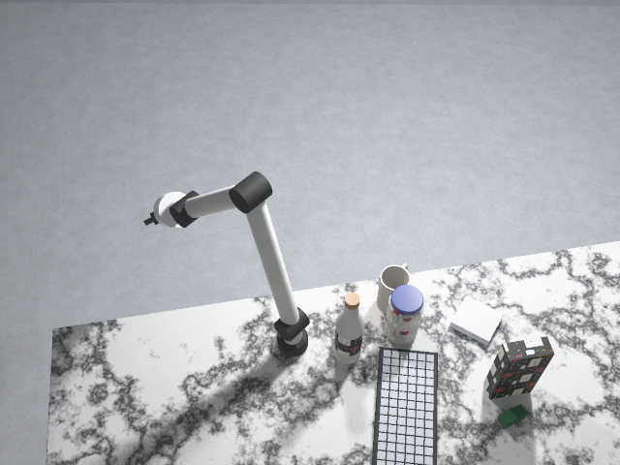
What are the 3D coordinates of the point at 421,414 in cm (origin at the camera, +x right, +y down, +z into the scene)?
(23.5, 38.1, 142.6)

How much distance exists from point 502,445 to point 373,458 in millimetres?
271

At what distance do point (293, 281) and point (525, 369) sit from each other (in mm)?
1301

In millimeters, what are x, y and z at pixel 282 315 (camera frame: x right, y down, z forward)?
(-58, 173, 1422)

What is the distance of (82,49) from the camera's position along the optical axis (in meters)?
3.39

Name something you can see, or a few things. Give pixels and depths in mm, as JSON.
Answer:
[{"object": "keyboard", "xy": [406, 408], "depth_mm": 1437}]

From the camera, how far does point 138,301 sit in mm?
2510

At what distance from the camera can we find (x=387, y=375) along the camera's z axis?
147.9 centimetres

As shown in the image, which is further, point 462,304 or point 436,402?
point 462,304

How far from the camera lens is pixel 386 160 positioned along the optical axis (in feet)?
9.63

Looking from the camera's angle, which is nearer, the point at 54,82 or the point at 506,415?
the point at 506,415

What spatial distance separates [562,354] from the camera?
5.013 ft

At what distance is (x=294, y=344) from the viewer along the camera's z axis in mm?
1503

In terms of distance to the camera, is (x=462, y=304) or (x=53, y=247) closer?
(x=462, y=304)

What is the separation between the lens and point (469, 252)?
8.671 ft

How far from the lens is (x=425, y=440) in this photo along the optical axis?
4.568 feet

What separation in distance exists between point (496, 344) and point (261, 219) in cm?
65.9

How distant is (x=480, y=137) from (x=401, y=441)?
192.2cm
